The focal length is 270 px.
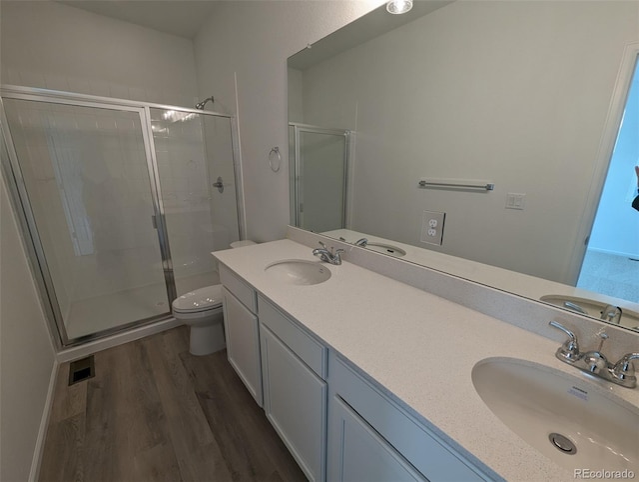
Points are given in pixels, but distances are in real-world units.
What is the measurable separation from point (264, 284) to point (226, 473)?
2.92 ft

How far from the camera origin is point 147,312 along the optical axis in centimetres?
246

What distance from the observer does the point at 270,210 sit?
2.22 metres

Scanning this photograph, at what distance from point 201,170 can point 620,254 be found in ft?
10.2

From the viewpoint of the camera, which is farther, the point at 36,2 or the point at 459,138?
the point at 36,2

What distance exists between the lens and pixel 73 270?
2.53 meters

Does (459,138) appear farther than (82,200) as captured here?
No

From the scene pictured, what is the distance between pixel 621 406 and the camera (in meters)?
0.63

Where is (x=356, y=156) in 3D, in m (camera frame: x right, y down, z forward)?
(0.20, -0.45, 1.44)

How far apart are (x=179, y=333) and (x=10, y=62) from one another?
2.58m

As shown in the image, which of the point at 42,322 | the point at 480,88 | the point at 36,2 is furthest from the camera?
the point at 36,2

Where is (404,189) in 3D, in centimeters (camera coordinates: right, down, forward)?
(39, -24, 124)

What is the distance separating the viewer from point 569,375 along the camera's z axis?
70cm

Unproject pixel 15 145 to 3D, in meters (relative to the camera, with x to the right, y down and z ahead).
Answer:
(-1.95, -0.61, 1.74)

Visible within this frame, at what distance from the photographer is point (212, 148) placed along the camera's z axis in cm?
279

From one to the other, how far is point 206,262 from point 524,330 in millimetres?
2937

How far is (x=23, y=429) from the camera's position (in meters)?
1.22

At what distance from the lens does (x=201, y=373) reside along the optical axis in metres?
1.84

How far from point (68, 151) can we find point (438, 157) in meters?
2.96

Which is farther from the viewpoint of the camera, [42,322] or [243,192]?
[243,192]

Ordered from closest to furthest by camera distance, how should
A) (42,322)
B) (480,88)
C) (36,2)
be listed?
(480,88)
(42,322)
(36,2)

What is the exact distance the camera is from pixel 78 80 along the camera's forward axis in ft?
8.16

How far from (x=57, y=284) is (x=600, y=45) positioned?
10.8 ft
